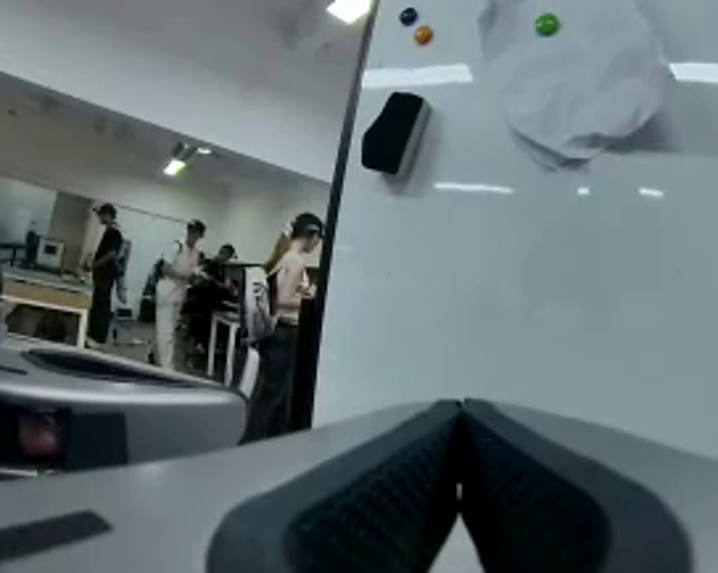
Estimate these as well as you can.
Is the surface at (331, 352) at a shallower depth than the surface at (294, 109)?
yes
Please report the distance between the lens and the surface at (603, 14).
32.2cm
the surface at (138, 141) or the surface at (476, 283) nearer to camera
the surface at (476, 283)
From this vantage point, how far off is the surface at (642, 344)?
31.9cm
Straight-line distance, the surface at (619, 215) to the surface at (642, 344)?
13.1cm
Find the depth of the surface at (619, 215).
33.7cm
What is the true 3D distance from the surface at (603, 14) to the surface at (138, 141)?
492.9cm
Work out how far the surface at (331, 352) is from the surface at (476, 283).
23.6cm
